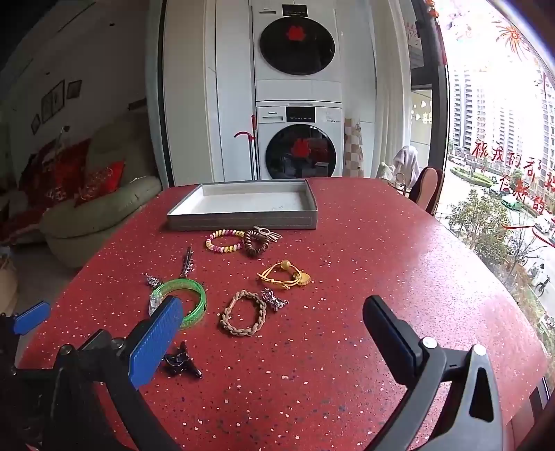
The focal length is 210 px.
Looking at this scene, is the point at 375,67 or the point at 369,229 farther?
the point at 375,67

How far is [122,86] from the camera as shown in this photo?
1.413m

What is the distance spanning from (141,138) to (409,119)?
6.228ft

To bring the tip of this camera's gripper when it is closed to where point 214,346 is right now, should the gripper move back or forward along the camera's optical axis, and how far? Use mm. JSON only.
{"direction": "forward", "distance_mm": 59}

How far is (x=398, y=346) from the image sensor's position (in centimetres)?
6.6

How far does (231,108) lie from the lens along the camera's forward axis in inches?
49.27

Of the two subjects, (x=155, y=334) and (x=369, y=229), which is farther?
(x=369, y=229)

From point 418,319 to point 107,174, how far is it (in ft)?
5.687

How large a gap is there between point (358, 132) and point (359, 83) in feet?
1.401

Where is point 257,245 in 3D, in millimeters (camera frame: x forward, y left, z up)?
(346, 23, -13)

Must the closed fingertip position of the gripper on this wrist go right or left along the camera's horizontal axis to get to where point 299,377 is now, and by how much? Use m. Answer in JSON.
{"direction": "right", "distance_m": 0.023}

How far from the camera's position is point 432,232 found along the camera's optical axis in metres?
0.351

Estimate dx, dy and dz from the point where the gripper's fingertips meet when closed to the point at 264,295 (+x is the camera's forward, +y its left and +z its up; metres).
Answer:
(0.108, 0.009, -0.030)

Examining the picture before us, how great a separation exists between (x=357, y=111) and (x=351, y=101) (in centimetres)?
9.3

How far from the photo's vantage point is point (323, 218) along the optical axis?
1.376 ft

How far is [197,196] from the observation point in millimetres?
536

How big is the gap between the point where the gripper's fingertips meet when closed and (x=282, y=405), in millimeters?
101

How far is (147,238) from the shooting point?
38.7 centimetres

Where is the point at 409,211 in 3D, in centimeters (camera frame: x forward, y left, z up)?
(44.2, -33.9, 6.4)

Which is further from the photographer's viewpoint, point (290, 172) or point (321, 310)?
point (290, 172)

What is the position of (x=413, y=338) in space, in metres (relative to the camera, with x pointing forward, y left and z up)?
(0.065, -0.057, -0.041)

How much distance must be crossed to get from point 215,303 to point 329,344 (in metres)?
0.138

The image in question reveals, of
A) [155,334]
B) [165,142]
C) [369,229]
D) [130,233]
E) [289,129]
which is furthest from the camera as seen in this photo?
[289,129]

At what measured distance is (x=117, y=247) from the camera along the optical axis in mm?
362

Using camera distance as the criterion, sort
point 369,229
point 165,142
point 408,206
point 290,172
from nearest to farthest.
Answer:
point 369,229 < point 408,206 < point 165,142 < point 290,172

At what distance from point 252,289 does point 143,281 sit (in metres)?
0.168

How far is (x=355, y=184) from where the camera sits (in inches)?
24.61
